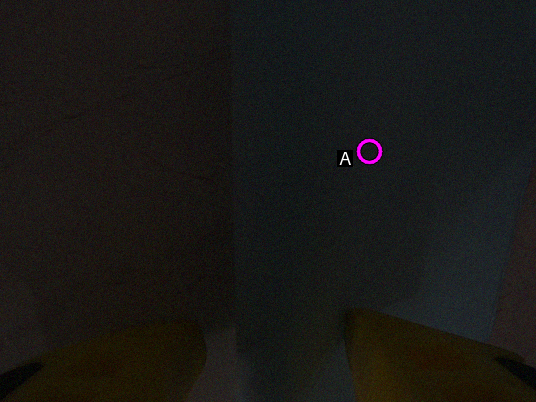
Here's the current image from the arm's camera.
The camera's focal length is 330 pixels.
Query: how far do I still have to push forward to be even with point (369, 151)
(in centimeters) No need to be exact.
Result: 1 centimeter
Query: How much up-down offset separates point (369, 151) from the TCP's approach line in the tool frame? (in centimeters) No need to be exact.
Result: up: 5 centimeters
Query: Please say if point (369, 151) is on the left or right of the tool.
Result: right
